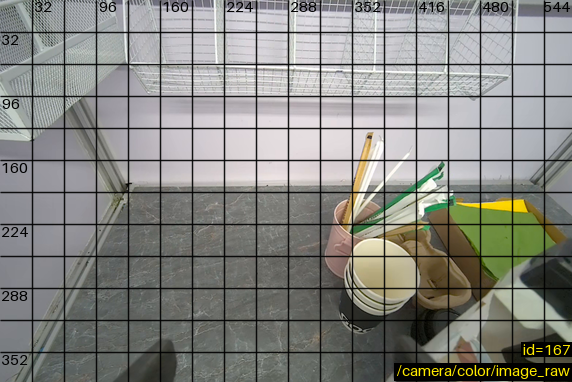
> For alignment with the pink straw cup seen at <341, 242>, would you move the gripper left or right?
right
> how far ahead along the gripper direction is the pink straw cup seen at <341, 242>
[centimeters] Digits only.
28.9
